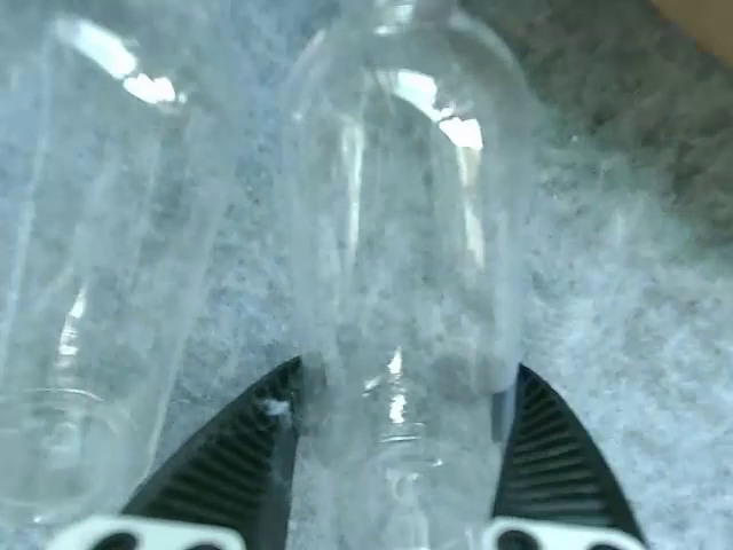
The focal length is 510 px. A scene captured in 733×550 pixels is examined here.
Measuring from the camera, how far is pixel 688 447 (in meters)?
0.128

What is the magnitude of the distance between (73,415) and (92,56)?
0.087 meters

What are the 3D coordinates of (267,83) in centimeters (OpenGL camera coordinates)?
(-2.3, 3.9, -10.6)

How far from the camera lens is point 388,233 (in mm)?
114

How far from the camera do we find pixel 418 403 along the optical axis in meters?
0.119

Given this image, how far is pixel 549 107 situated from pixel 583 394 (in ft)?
0.221

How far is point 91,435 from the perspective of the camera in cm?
13.5

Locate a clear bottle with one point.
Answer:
(402, 229)

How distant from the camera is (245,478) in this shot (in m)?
0.087

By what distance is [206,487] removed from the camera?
0.083m

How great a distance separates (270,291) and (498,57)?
0.070 metres

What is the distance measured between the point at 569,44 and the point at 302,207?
0.207ft

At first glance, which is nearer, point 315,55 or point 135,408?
point 315,55

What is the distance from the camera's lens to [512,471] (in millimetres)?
87

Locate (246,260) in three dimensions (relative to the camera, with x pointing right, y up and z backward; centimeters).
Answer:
(-3.0, 0.3, -11.8)

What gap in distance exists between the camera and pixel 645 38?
100 mm

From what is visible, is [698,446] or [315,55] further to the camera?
[698,446]
